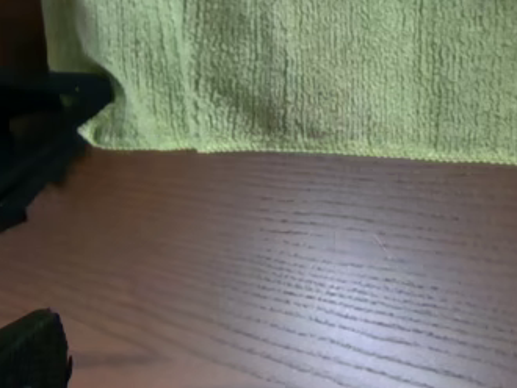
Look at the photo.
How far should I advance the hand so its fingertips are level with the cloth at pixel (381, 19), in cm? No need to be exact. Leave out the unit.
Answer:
14
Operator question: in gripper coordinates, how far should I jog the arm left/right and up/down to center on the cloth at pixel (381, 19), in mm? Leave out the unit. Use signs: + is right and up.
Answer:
+30, +38
